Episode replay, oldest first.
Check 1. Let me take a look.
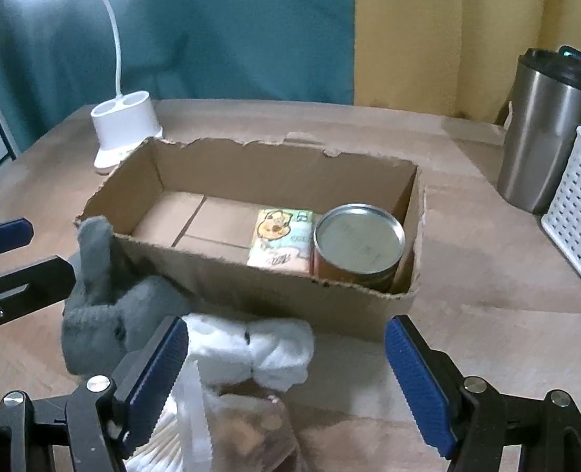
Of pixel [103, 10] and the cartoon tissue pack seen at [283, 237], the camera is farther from pixel [103, 10].
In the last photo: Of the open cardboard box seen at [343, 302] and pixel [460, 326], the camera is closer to the open cardboard box seen at [343, 302].
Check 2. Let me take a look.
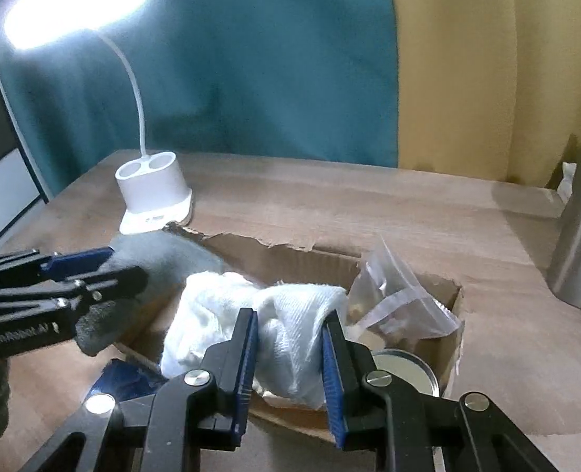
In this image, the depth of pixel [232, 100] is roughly 46.4cm.
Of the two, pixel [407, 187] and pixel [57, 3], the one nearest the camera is pixel [57, 3].
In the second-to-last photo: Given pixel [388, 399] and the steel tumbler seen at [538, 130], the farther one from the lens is the steel tumbler seen at [538, 130].
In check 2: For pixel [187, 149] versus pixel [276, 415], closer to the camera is pixel [276, 415].
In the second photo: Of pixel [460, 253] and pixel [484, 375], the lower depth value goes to pixel [484, 375].
